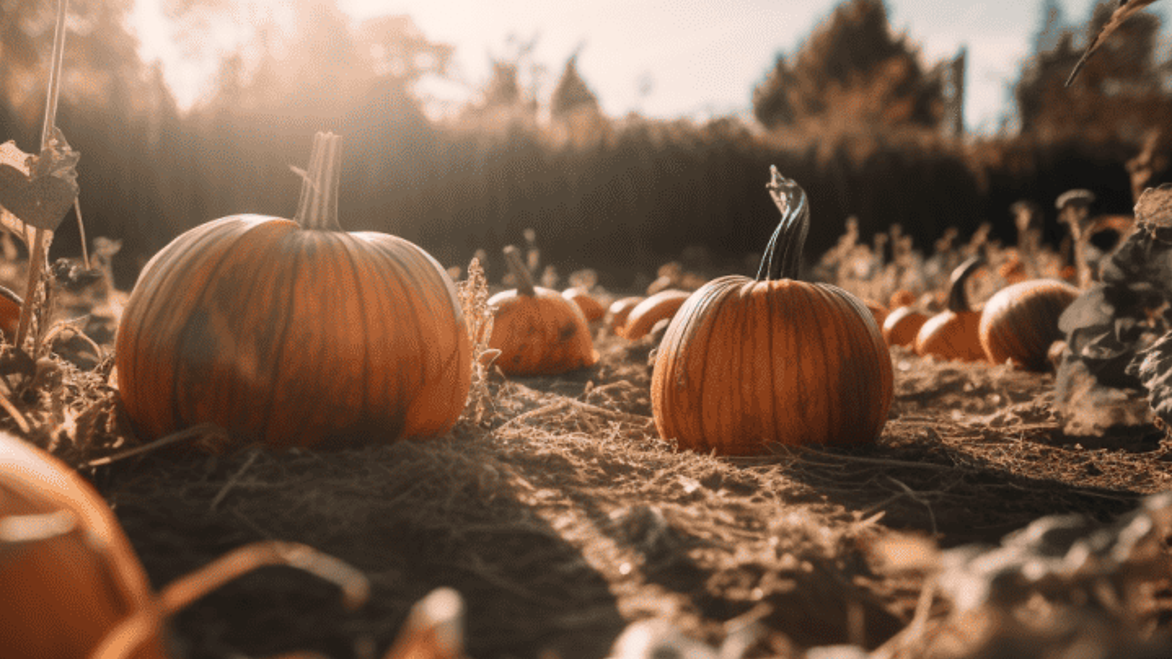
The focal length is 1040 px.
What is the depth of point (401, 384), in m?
1.015
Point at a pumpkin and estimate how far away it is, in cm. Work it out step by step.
Location: (295, 331)
Edge pixels: (123, 328), (465, 331)
Apparent size = √((465 − 123)² + (331 − 328)²) = 342 px
True size ≈ 32.6 cm
Depth = focal length × true size / apparent size = 1040 × 32.6 / 342 = 99.1 cm
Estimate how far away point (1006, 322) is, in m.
1.790
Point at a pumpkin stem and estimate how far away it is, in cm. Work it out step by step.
Location: (786, 230)
Edge pixels: (781, 279), (788, 180)
Apparent size = √((788 − 781)² + (279 − 180)²) = 99 px
True size ≈ 12.3 cm
Depth = focal length × true size / apparent size = 1040 × 12.3 / 99 = 129.2 cm
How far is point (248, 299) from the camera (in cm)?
95.9
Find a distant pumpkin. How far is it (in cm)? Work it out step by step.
Location: (773, 354)
Edge pixels: (665, 437), (850, 294)
Apparent size = √((850 − 665)² + (437 − 294)²) = 234 px
True size ≈ 26.3 cm
Depth = focal length × true size / apparent size = 1040 × 26.3 / 234 = 116.9 cm
